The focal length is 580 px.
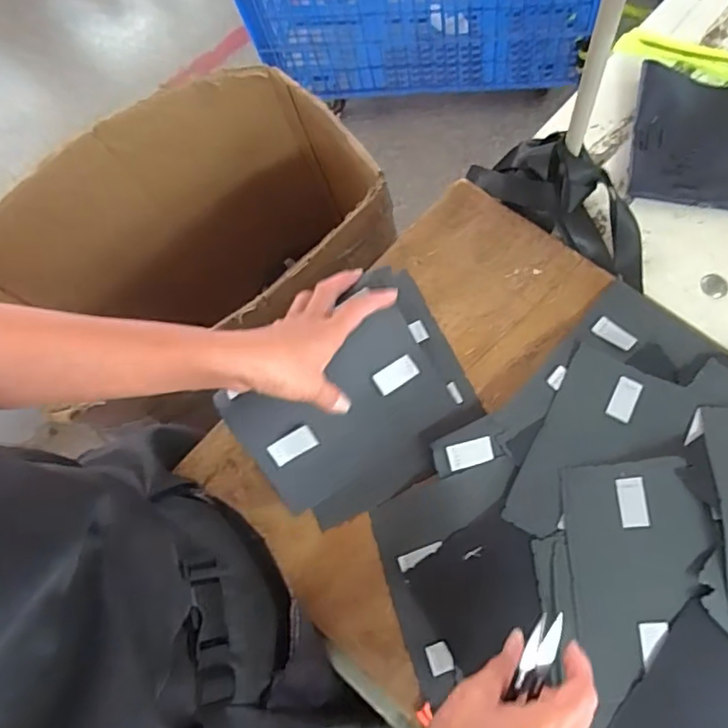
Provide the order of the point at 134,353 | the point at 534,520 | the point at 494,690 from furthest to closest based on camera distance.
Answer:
the point at 534,520
the point at 134,353
the point at 494,690

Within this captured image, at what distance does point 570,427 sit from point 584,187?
0.723 feet

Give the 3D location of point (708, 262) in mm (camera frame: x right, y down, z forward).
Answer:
(335, -100, 505)

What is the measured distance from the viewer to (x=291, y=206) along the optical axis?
1127 mm

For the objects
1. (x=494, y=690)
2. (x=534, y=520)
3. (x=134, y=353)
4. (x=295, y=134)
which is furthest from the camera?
(x=295, y=134)

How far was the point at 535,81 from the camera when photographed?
145.1cm

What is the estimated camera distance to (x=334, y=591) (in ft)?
1.545

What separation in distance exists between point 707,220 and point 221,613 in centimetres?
53.6

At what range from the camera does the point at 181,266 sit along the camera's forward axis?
4.000 feet

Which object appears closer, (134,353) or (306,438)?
(134,353)

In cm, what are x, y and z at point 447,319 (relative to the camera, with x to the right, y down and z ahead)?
(8.2, -4.2, 52.7)

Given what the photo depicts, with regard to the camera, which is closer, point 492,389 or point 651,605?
point 651,605

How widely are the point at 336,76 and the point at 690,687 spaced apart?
1613 millimetres

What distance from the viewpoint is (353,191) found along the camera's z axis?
1.037 m

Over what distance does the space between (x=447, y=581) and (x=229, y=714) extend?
0.550 ft

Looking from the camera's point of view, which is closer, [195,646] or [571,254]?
[195,646]

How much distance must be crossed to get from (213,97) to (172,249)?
13.19 inches

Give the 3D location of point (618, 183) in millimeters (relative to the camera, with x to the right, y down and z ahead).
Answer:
(266, -188, 553)

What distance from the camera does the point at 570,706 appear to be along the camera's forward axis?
31.3cm

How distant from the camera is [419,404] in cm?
49.8

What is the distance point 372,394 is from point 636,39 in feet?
1.677

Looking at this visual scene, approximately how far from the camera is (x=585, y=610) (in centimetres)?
41.4

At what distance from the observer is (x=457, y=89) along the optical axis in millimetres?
1515
